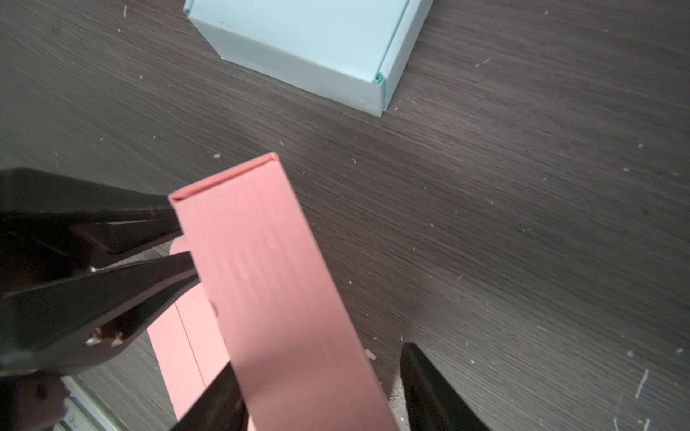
Operator: What depth does the camera see the surface at (121,325) at? Measure in cm. Digits only.
Robot: 12.0
Operator: The surface at (444,235) to the surface at (615,384), how far? Measure in cm. Digits only.
Robot: 12.0
Operator: For this image, determine the depth of the surface at (207,390). Measure in cm. Digits only.
Robot: 7.0
Operator: Camera-to-surface at (211,55) range? Measure in cm. Digits only.
Robot: 21.2
Operator: How far would I have to move to get from the surface at (121,325) to the surface at (564,392) in a straight line? Measure in cm. Digits only.
Robot: 25.0
Operator: What's the length of the vector from the surface at (211,55) to the surface at (589,267)? Measure in cm. Digits only.
Robot: 31.1
Operator: Work out how far the surface at (615,384) is from the camera's viewpoint. Measure in cm. Digits only.
Robot: 13.8
